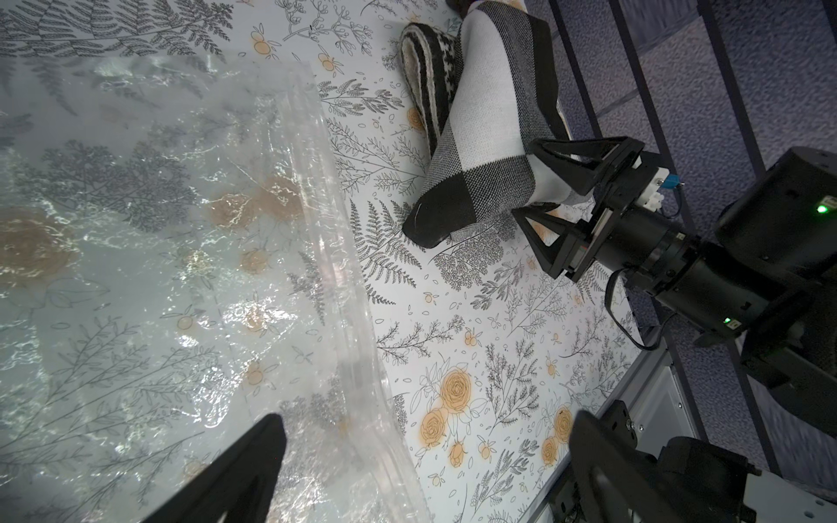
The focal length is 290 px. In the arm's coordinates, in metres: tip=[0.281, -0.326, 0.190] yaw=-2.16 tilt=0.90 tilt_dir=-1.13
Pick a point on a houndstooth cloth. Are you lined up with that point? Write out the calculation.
Houndstooth cloth: at (486, 175)
Going straight down, the gripper lands at: (308, 378)
Gap right in the image ≈ 0.127 m
Gap up in the image ≈ 0.166 m
Image right, in the arm's axes = (cos(yaw), sin(yaw)) = (cos(-2.16), sin(-2.16)) = (-0.556, -0.831)
Image up, in the arm's axes = (-sin(yaw), cos(yaw)) = (0.831, -0.556)
Move = gap right * image right + gap up * image up = 0.127 * (-0.556, -0.831) + 0.166 * (0.831, -0.556) = (0.067, -0.198) m
Target = tip + move = (0.281, -0.326) + (0.067, -0.198) = (0.348, -0.524) m
Length of the move = sqrt(0.067^2 + (-0.198)^2) = 0.209 m
Lined up (within 0.02 m)? 0.209 >= 0.02, so no
